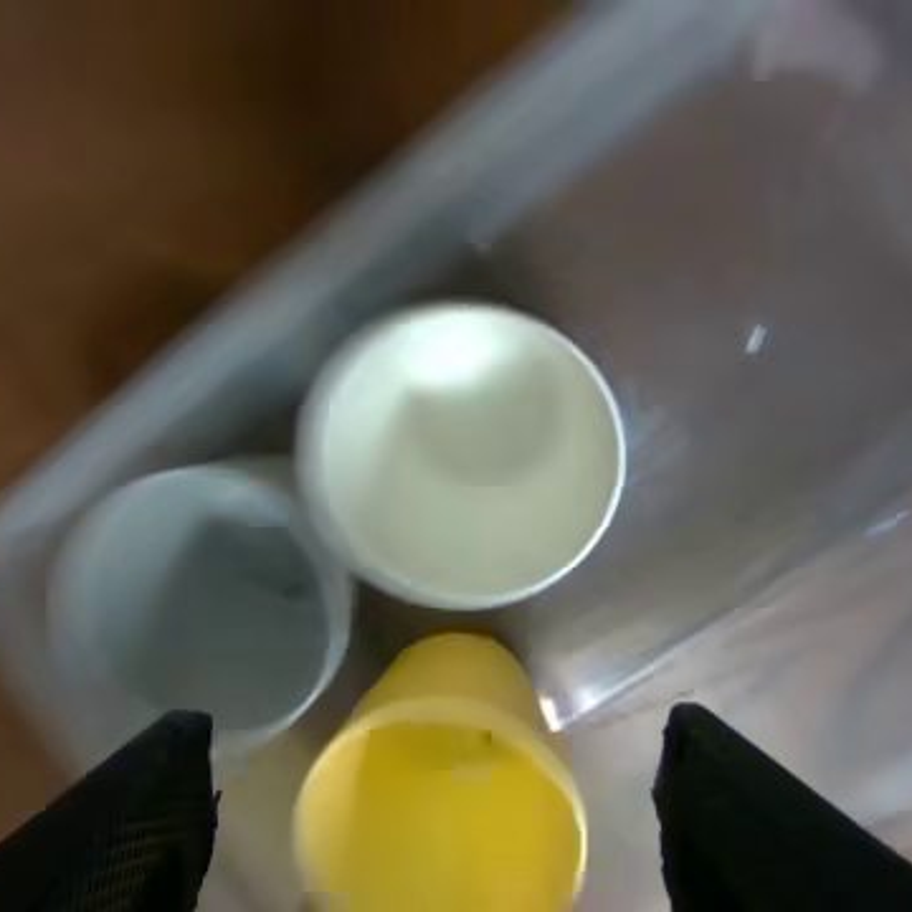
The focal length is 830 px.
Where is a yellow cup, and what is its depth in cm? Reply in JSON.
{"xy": [442, 809], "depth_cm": 24.4}
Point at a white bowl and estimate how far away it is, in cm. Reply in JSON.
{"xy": [457, 421], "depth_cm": 20.1}
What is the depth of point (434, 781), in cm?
25.2
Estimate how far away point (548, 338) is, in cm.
19.1
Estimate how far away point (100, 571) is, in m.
0.221
